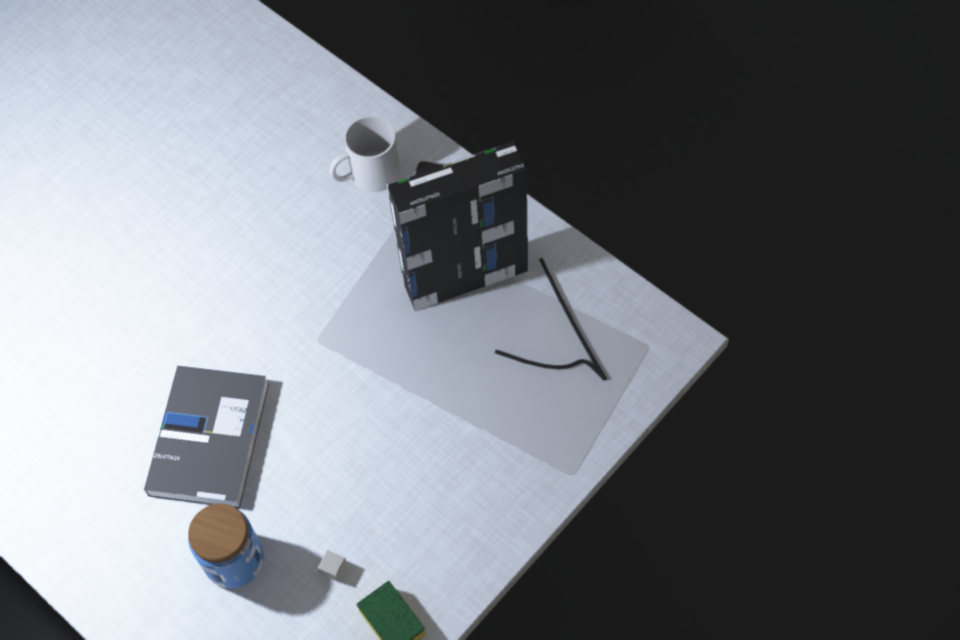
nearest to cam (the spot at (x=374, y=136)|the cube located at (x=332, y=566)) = The cube located at (x=332, y=566).
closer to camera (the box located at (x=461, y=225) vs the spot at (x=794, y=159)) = The box located at (x=461, y=225).
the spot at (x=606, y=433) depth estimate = 2.1m.
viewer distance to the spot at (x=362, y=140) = 2.3m.
